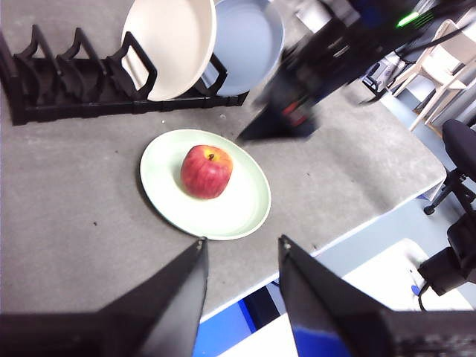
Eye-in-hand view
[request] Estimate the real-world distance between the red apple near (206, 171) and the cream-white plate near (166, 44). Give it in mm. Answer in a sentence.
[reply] The distance from the red apple near (206, 171) to the cream-white plate near (166, 44) is 249 mm.
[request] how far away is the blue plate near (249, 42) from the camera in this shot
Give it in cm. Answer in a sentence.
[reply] The z-distance from the camera to the blue plate near (249, 42) is 63.3 cm.
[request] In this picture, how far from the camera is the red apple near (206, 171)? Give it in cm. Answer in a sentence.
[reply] The distance from the camera to the red apple near (206, 171) is 44.1 cm.
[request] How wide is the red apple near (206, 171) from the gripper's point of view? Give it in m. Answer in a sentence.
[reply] The red apple near (206, 171) is approximately 0.068 m in width.
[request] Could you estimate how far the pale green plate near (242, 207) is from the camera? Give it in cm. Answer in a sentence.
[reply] The pale green plate near (242, 207) sits 50.7 cm from the camera.
